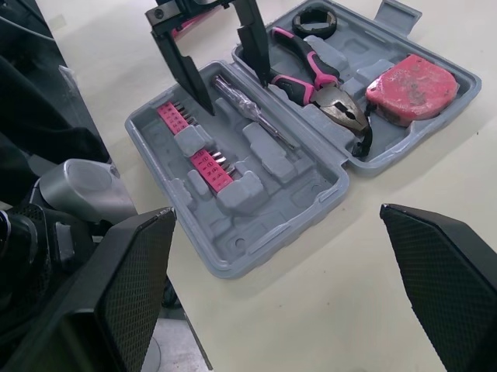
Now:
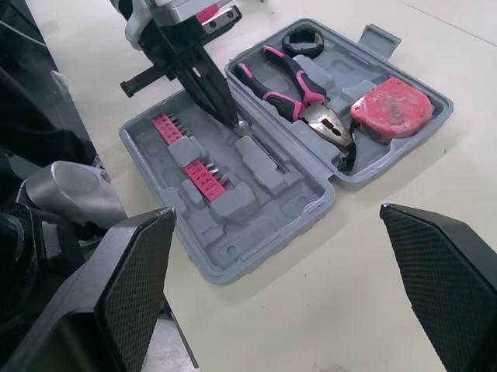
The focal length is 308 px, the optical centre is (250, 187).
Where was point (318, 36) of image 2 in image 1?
[330, 15]
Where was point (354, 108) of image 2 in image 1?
[370, 89]
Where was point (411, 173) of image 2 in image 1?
[434, 158]
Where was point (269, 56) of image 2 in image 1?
[278, 39]
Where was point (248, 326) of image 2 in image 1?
[257, 323]
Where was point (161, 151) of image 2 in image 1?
[168, 141]
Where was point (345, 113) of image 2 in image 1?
[361, 95]
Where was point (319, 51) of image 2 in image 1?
[332, 31]
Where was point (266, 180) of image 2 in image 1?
[275, 168]
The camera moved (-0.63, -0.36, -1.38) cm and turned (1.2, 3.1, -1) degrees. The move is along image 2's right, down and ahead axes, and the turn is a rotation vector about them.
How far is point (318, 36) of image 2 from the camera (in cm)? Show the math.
Match in image 1: (330, 15)
Lens distortion: small
Without the rotation = (330, 15) rotated by (-1.2, -3.1, 1) degrees = (314, 27)
Shift in y = 27 - 36 = -9 px, too small to triangulate
Depth: about 33.7 cm
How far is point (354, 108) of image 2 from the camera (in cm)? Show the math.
Match in image 1: (370, 89)
Lens distortion: small
Without the rotation = (370, 89) rotated by (-1.2, -3.1, 1) degrees = (352, 100)
Shift in y = 100 - 108 = -8 px, too small to triangulate
Depth: about 27.3 cm
